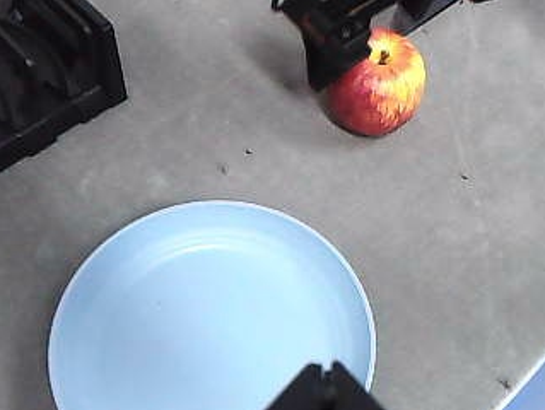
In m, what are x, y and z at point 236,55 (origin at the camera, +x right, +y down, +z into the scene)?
(-0.028, -0.120, 0.631)

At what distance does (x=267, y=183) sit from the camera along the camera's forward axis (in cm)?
57.0

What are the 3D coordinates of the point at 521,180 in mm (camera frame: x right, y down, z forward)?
(190, -19, 582)

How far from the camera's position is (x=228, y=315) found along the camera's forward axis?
50.9 cm

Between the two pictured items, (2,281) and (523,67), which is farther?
(523,67)

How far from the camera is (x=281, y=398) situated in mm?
112

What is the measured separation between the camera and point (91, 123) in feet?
1.935

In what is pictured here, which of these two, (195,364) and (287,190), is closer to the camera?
(195,364)

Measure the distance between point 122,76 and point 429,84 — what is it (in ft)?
0.794

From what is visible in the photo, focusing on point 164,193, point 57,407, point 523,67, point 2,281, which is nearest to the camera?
point 57,407

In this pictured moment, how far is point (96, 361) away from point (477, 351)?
0.246 m

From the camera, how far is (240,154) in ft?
1.908

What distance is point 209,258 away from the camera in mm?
530

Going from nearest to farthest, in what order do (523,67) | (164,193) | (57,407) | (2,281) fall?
1. (57,407)
2. (2,281)
3. (164,193)
4. (523,67)

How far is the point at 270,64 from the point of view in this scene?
0.629 meters

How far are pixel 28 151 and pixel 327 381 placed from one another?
0.488 m

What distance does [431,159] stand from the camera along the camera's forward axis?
1.930 ft

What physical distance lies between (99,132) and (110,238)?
10.4cm

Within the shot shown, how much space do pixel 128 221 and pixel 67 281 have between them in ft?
0.192

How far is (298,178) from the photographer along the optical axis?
1.880 feet

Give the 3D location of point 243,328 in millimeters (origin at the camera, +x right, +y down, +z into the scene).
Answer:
(-19, 81, 505)

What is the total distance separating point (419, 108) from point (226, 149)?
0.519 ft

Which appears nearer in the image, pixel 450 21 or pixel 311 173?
pixel 311 173
